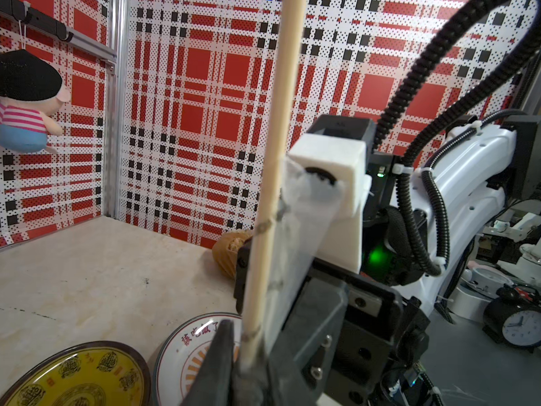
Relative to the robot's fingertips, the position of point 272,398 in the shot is lower.
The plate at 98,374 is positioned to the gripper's left.
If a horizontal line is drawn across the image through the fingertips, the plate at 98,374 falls below it.
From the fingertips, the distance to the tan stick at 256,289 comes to 1.5 in.
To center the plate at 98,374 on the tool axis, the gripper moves 7.5 in left and 9.1 in down.
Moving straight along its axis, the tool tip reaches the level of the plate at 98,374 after 4.2 in.
